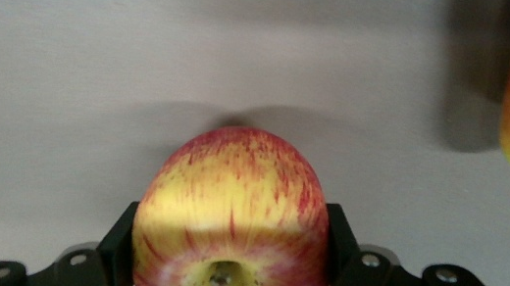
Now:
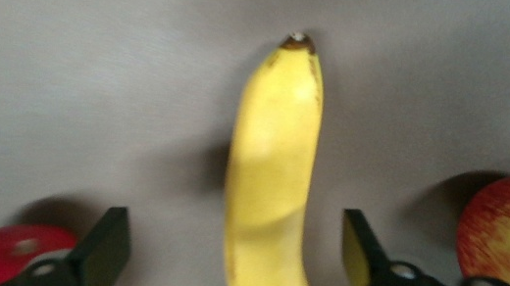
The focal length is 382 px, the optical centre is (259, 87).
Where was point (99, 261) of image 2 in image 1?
on the gripper
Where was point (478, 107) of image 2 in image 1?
[348, 16]
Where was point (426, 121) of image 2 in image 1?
[289, 10]
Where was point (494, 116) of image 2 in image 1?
[361, 33]
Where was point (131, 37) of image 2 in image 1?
out of view
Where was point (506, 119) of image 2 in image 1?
[371, 42]
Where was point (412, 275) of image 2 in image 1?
on the gripper
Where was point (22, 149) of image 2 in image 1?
out of view
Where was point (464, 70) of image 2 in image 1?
out of view
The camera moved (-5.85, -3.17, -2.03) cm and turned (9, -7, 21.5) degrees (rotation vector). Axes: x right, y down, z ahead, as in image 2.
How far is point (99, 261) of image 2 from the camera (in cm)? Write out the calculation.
In image 1: it moves with the camera, so can't triangulate
Depth ≈ 12.3 cm
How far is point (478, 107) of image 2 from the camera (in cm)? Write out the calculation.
In image 1: (348, 16)
Lens distortion: small
Corrected for the turn = (348, 16) rotated by (-9, 7, -21.5) degrees = (373, 38)
Parallax in x = 373 - 478 = -105 px
Pixels from centre = 373 - 259 = 114 px
Depth = (focal length × move right - pixels from centre × move ahead) / parallax = (382 × (-5.85) - 114 × (-2.03)) / (-105) = (-2234.7 - (-231.42)) / (-105) = -2003.28 / (-105) = 19.1 cm
